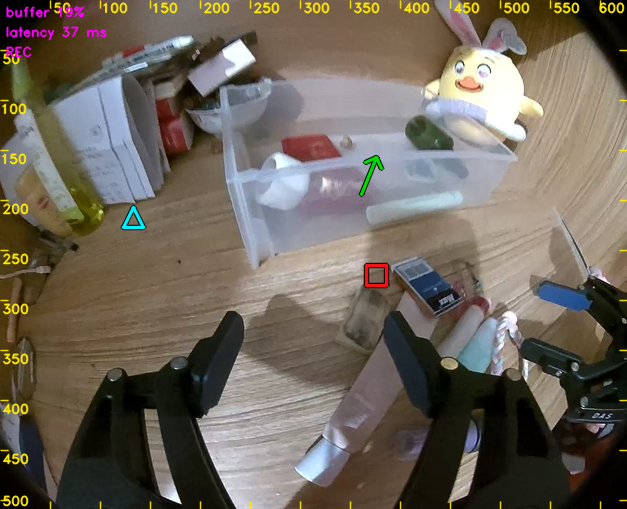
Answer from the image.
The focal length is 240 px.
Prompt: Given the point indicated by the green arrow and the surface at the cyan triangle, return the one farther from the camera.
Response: The surface at the cyan triangle.

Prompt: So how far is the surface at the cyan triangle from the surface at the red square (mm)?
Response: Around 230 millimeters.

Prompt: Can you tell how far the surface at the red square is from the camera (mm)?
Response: Around 167 millimeters.

